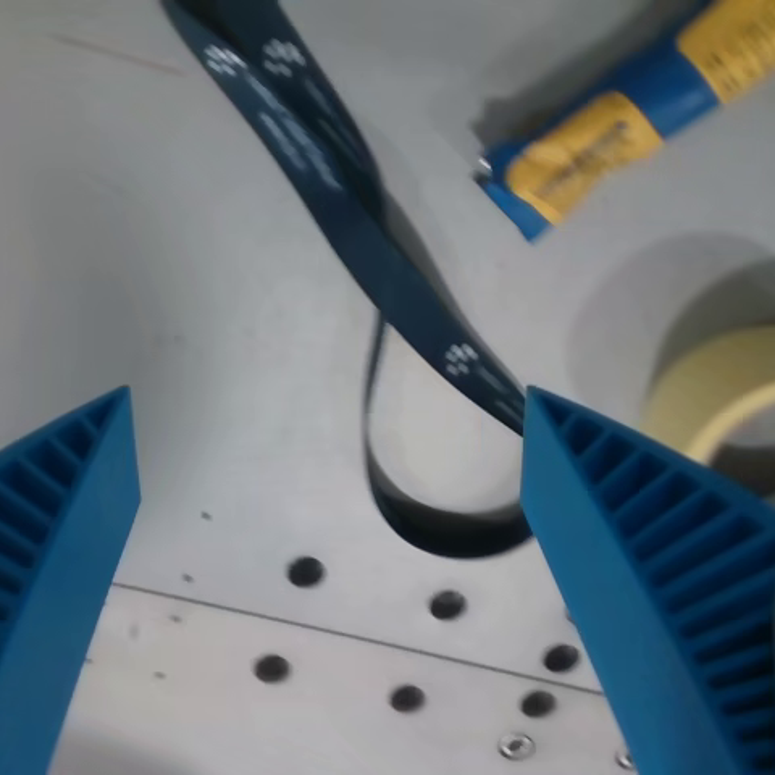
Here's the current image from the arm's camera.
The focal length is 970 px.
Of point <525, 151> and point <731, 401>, point <525, 151> is lower.
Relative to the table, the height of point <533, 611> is 0 mm.
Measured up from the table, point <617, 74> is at 16 mm.
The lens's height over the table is 382 mm.
